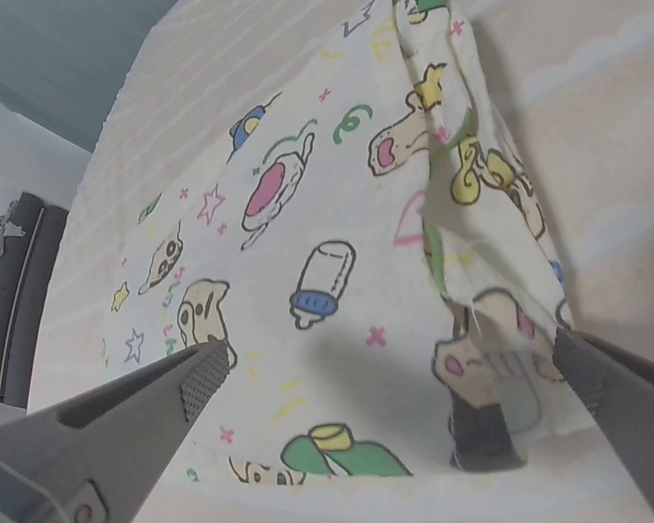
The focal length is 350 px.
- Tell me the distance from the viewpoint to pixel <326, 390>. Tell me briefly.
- The estimated depth of pixel <326, 390> from the camera is 12.0 cm.
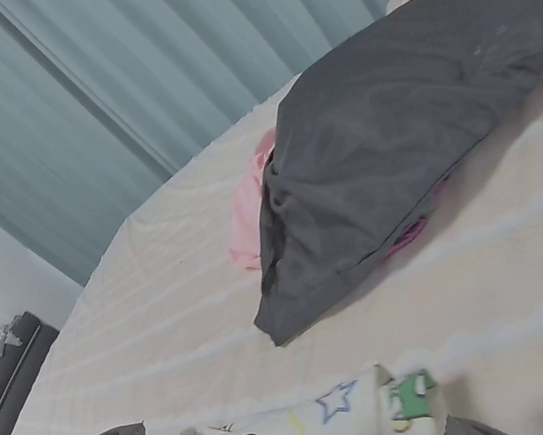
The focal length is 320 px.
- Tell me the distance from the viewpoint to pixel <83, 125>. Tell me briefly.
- The estimated depth of pixel <83, 125> from the camera is 161.1 cm.
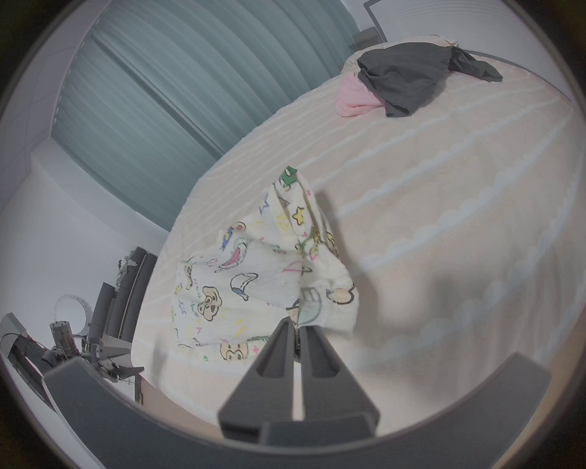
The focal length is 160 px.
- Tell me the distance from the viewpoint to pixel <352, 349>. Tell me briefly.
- The estimated depth of pixel <352, 349> from the camera is 10.5 cm.
